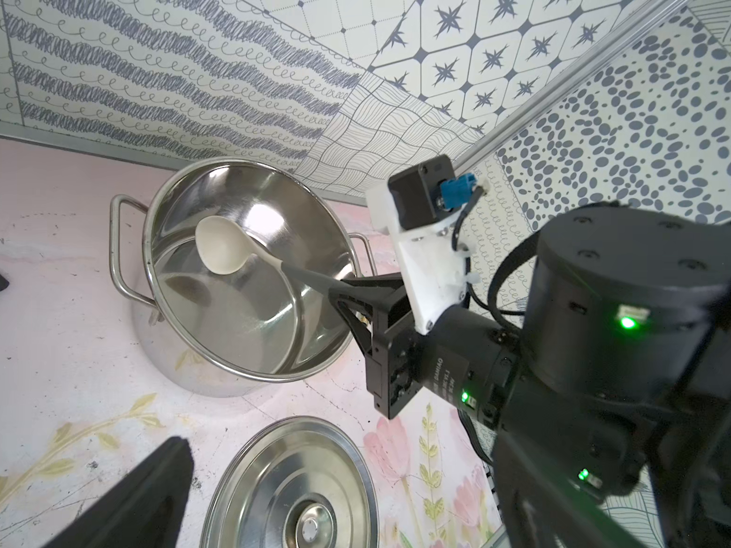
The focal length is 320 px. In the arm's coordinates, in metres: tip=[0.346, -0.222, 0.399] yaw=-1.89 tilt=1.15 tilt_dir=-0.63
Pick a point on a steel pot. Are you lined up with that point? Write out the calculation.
Steel pot: pixel (239, 331)
Going straight down, the gripper lands at: (155, 487)
Error right in the image: about 0.061 m
Error up in the image: about 0.190 m
Image right, in the arm's axes = (cos(yaw), sin(yaw)) = (cos(-1.89), sin(-1.89)) = (-0.314, -0.949)
Image up, in the arm's axes = (-sin(yaw), cos(yaw)) = (0.949, -0.314)
Move = error right * image right + error up * image up = 0.061 * (-0.314, -0.949) + 0.190 * (0.949, -0.314) = (0.161, -0.118) m
New position = tip + move = (0.346, -0.222) + (0.161, -0.118) = (0.507, -0.340) m
Distance to move = sqrt(0.161^2 + (-0.118)^2) = 0.200 m
Lined up (within 0.02 m)? 0.200 >= 0.02, so no
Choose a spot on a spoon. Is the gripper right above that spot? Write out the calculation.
Spoon: pixel (226, 247)
Going straight down, the gripper lands at: (155, 487)
Error right in the image: about 0.001 m
Error up in the image: about 0.256 m
Image right, in the arm's axes = (cos(yaw), sin(yaw)) = (cos(-1.89), sin(-1.89)) = (-0.314, -0.949)
Image up, in the arm's axes = (-sin(yaw), cos(yaw)) = (0.949, -0.314)
Move = error right * image right + error up * image up = 0.001 * (-0.314, -0.949) + 0.256 * (0.949, -0.314) = (0.243, -0.081) m
New position = tip + move = (0.346, -0.222) + (0.243, -0.081) = (0.589, -0.303) m
Distance to move = sqrt(0.243^2 + (-0.081)^2) = 0.256 m
Lined up (within 0.02 m)? 0.256 >= 0.02, so no
